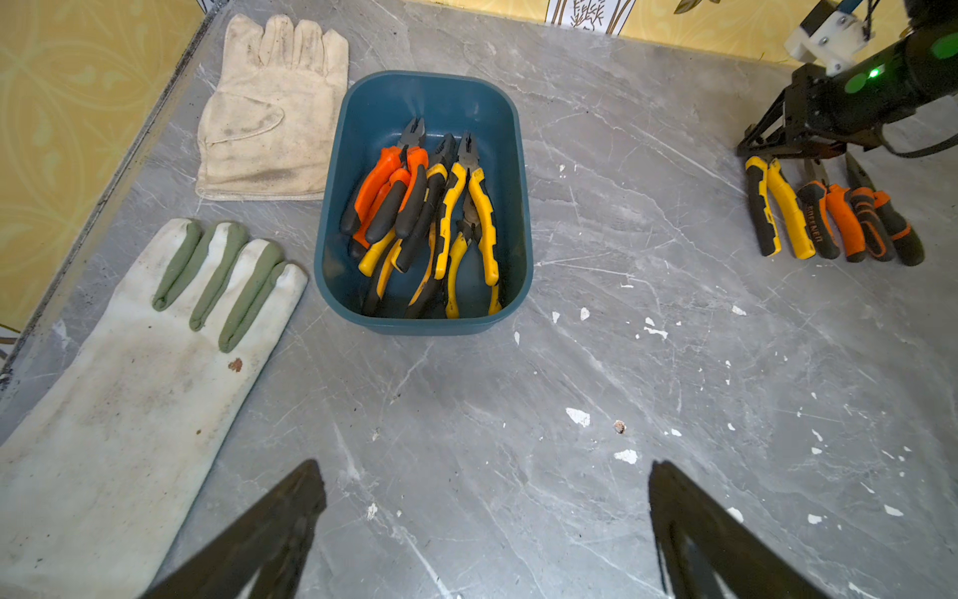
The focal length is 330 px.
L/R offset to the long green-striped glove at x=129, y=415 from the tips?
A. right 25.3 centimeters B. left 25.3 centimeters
B.
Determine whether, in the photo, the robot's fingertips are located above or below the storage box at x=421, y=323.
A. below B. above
A.
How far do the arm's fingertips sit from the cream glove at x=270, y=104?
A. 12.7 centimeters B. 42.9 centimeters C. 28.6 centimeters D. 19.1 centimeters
B.
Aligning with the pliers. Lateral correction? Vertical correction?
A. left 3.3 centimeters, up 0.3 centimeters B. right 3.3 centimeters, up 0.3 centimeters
A.
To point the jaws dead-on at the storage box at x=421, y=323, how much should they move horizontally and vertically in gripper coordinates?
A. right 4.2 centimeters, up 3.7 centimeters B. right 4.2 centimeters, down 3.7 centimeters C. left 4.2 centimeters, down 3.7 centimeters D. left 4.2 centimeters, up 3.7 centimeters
C.
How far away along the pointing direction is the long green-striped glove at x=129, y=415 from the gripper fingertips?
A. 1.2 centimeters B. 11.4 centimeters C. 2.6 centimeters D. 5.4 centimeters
B.
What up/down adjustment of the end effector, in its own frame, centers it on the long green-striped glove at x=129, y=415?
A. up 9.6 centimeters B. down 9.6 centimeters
B.
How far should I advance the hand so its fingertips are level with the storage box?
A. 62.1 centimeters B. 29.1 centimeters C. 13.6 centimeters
C.
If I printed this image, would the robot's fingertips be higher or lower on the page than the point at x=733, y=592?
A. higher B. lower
A.
